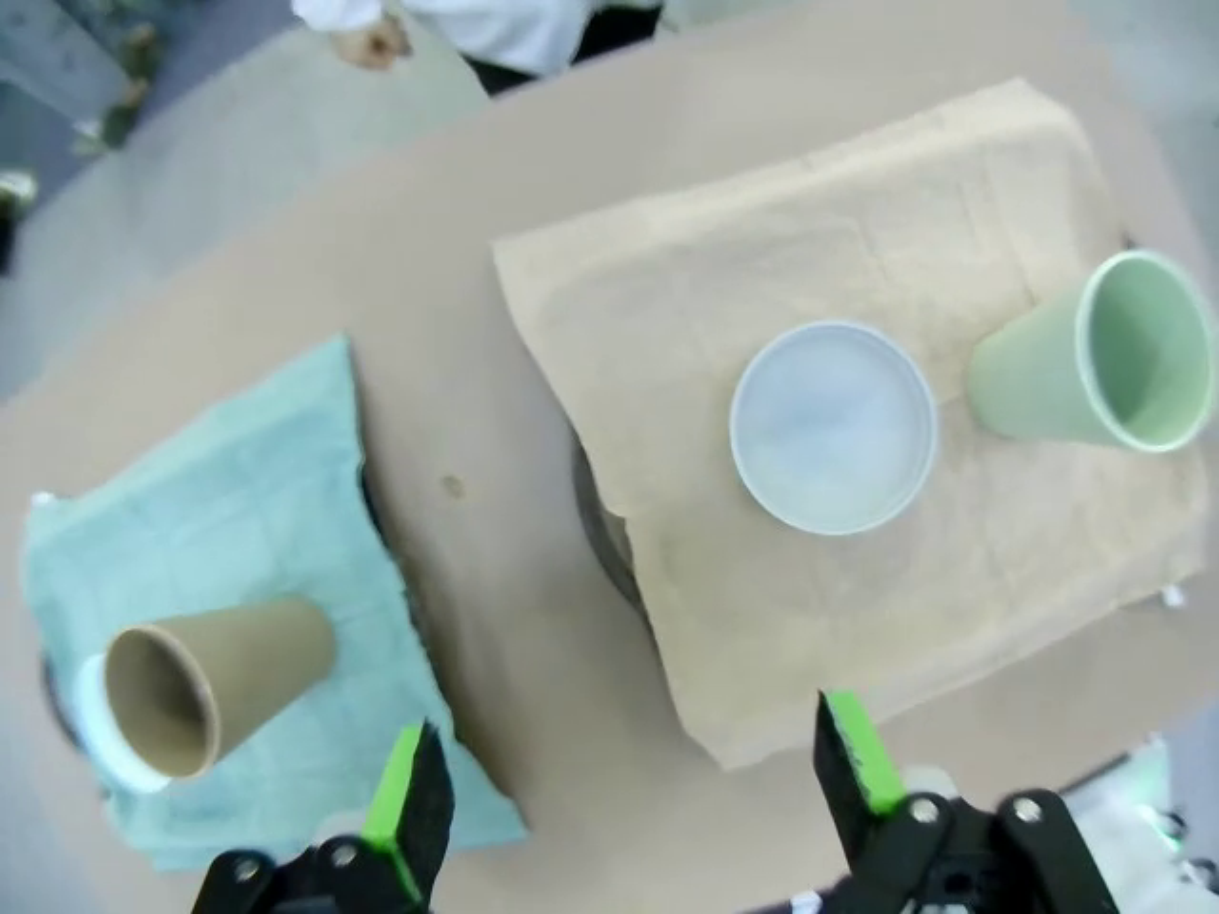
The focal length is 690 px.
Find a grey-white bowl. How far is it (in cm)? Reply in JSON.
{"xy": [835, 425], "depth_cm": 38.3}
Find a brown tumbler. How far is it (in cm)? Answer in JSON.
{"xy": [212, 682], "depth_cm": 27.7}
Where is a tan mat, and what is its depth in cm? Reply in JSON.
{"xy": [896, 284], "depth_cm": 39.3}
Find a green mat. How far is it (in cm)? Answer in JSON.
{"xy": [231, 515], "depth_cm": 41.6}
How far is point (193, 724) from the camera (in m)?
0.323
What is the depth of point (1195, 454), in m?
0.378
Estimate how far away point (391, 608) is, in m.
0.417
